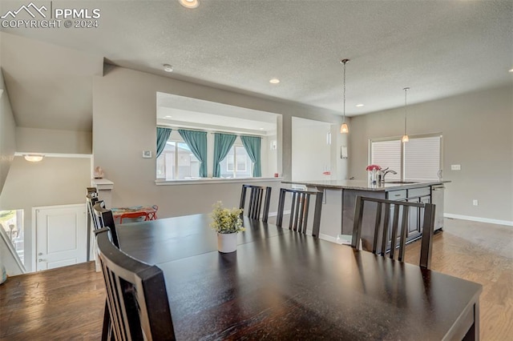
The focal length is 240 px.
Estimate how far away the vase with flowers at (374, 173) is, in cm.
412.9
